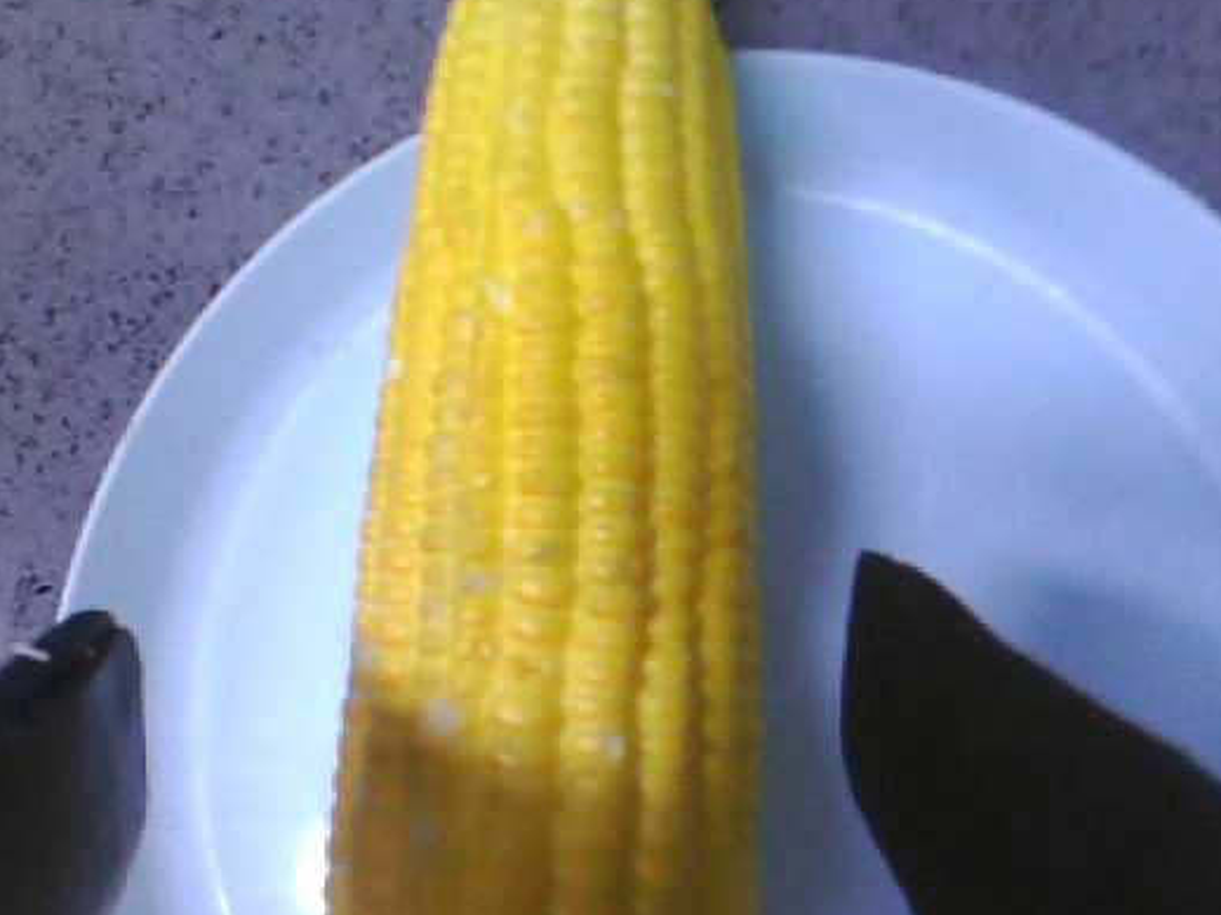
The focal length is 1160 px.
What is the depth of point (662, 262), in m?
0.135
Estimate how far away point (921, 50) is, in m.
0.189
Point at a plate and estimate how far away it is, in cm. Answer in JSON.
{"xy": [956, 304], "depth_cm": 16.9}
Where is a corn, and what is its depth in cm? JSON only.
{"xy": [556, 424], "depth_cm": 12.9}
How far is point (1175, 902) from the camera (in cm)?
6.6
